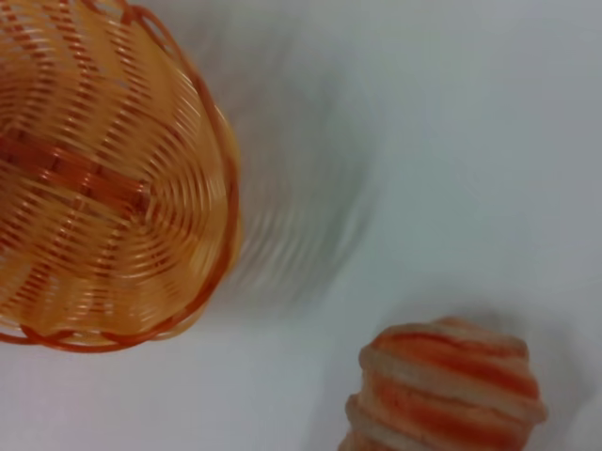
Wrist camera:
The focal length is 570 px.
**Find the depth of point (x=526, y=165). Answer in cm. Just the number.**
20.9

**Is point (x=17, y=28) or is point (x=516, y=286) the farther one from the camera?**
point (x=17, y=28)

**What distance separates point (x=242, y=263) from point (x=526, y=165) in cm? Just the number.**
11.6

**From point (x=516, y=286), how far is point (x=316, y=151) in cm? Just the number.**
9.2

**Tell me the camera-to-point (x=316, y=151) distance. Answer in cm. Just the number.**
23.1

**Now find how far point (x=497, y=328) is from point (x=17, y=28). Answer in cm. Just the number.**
22.8

